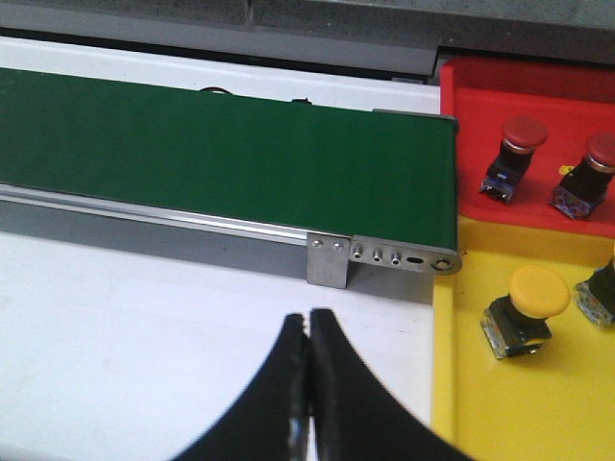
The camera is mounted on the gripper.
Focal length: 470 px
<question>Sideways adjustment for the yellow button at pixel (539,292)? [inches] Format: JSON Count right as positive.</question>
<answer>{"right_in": 5.8}</answer>
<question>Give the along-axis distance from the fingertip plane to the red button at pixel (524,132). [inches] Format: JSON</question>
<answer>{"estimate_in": 12.3}</answer>
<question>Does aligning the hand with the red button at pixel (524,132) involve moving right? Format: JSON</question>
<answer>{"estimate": true}</answer>
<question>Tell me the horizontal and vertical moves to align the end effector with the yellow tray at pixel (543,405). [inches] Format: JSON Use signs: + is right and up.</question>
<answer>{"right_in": 6.5, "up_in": -6.7}</answer>
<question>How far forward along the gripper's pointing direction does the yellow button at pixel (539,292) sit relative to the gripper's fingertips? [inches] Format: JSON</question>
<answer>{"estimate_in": 6.9}</answer>
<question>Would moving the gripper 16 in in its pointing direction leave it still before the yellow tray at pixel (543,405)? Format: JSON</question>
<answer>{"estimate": false}</answer>
